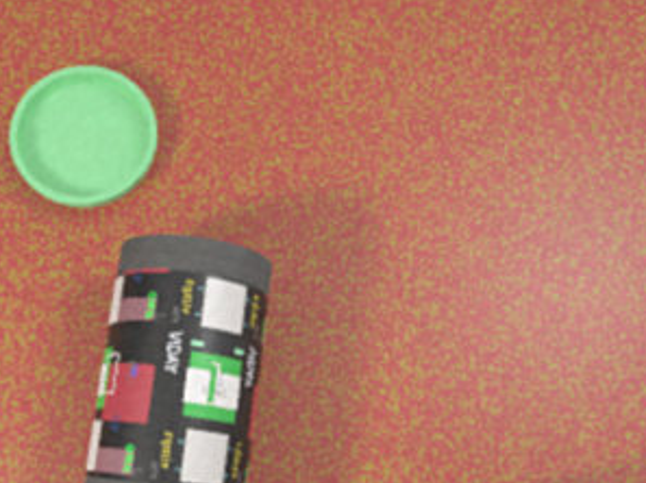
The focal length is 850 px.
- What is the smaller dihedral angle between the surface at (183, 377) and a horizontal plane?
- Around 6°
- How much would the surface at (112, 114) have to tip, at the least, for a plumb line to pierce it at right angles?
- Around 0°
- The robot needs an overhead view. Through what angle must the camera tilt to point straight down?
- Around 17°
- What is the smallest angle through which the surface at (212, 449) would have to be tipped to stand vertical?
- Around 57°
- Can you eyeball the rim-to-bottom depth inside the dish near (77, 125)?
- Around 0.4in
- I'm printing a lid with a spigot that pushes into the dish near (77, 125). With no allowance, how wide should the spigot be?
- Around 2.6in
